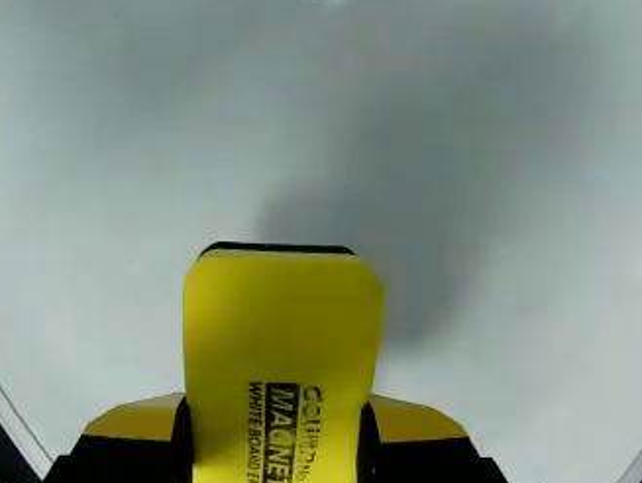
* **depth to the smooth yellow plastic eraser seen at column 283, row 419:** 9.4 centimetres.
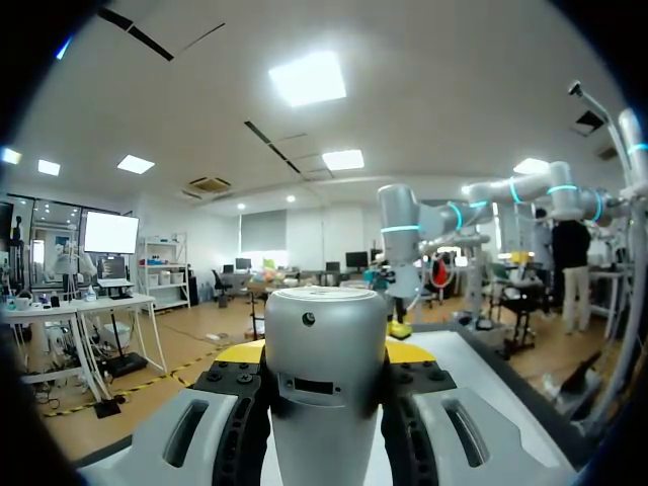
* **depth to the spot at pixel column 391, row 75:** 141.8 centimetres.
